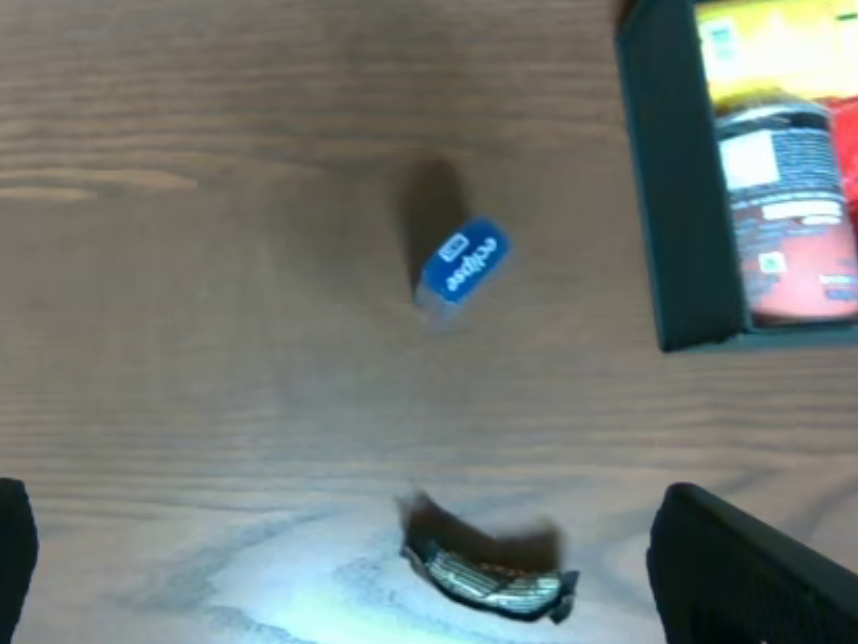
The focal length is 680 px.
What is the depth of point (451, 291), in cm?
28.5
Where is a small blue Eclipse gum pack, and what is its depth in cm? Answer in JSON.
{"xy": [462, 264], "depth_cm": 28.6}
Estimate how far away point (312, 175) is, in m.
0.381
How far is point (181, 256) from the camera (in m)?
0.377
